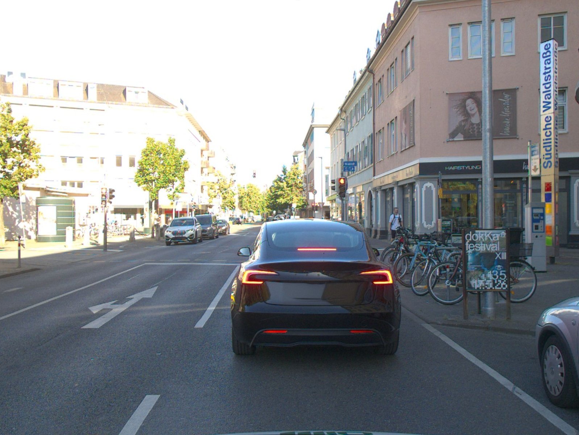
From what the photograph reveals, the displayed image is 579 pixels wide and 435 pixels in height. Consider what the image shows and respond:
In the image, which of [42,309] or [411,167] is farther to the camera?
[411,167]

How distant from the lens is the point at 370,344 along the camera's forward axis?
18.5ft

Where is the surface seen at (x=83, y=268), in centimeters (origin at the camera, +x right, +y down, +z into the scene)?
(-656, 155, 1871)

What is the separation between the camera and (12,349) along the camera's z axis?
6.87 m

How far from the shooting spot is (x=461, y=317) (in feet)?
28.4

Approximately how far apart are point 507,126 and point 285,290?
2304cm

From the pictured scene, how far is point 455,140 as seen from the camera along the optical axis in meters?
26.8

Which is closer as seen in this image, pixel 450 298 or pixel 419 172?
pixel 450 298

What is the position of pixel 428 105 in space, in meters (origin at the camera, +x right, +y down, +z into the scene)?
(6.50, -4.99, 27.24)

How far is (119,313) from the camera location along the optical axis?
9.40 m

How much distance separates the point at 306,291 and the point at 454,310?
175 inches

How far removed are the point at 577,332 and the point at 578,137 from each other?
23.4m

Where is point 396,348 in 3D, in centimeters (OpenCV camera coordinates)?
(117, 135, 634)

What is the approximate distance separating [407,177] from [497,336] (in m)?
22.7

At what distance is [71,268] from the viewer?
19141 mm

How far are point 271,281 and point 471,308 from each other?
4054 millimetres

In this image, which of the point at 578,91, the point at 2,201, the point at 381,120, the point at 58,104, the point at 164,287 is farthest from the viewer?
the point at 58,104

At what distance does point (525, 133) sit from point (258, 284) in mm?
23131

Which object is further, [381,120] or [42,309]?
[381,120]

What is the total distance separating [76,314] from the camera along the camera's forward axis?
30.6ft

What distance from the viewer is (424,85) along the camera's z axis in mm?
27286

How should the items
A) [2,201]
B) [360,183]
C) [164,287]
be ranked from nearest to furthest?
[164,287] < [2,201] < [360,183]

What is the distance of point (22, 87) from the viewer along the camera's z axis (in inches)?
3050
